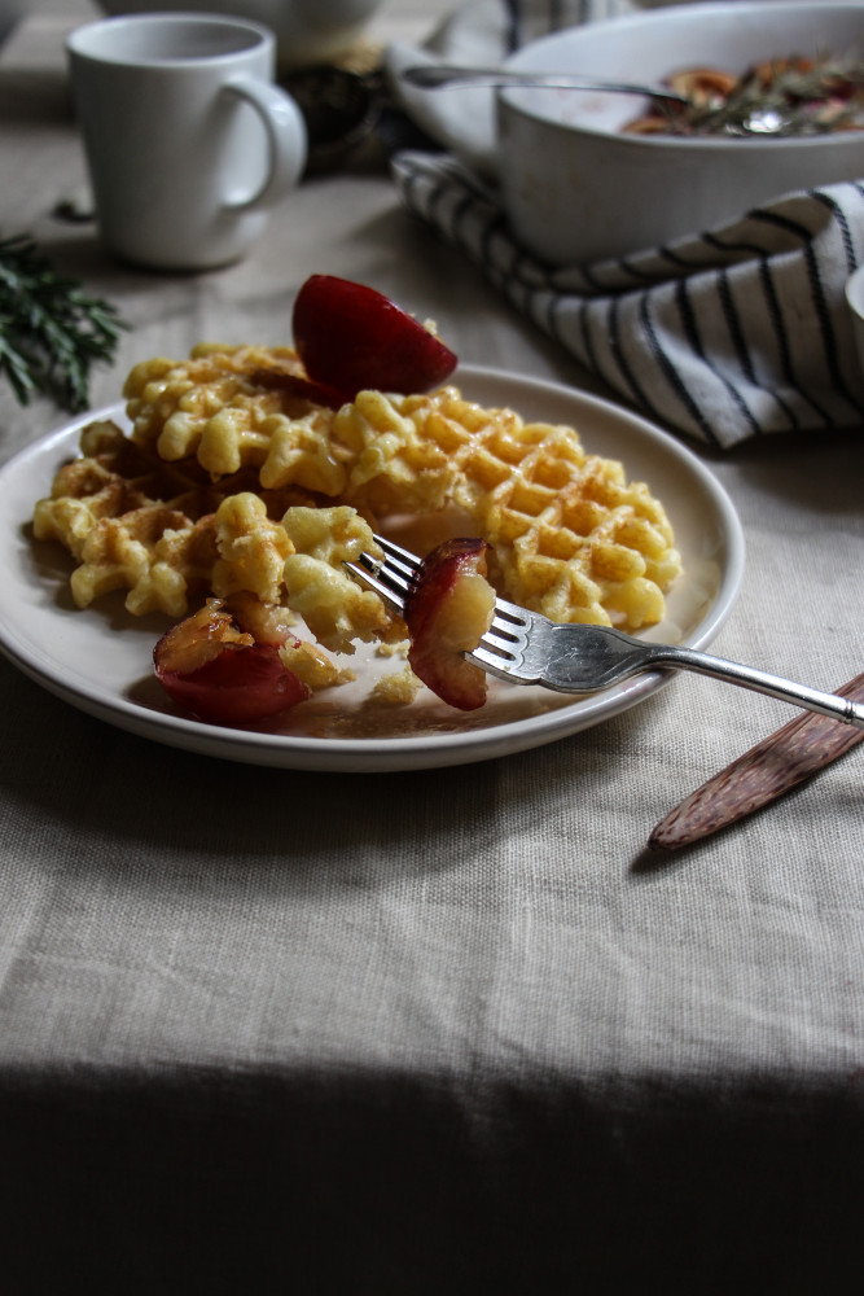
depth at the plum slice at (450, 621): 472 mm.
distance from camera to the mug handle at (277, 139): 722 mm.
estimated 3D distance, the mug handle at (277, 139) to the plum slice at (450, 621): 326 mm.
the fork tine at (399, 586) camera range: 497 mm.
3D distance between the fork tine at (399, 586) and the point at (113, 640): 85 mm.
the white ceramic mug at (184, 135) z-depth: 717 mm.
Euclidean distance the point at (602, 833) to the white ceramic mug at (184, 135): 385 mm.
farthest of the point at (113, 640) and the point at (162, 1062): The point at (113, 640).
